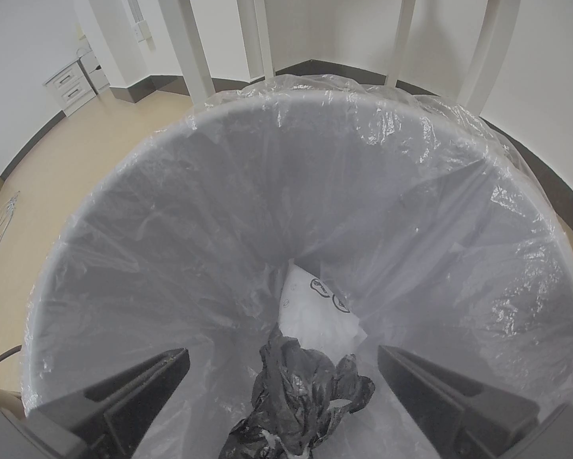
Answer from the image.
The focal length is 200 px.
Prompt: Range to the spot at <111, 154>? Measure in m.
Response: About 0.56 m.

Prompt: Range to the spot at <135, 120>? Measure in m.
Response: About 0.69 m.

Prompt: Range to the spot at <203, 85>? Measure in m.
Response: About 0.22 m.

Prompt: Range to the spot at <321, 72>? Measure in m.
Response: About 0.62 m.

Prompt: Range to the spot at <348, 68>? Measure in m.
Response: About 0.56 m.

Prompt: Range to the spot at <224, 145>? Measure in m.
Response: About 0.11 m.

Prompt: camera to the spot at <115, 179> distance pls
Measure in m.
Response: About 0.08 m.

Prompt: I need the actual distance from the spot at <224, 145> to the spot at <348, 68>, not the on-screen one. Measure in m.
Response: About 0.69 m.

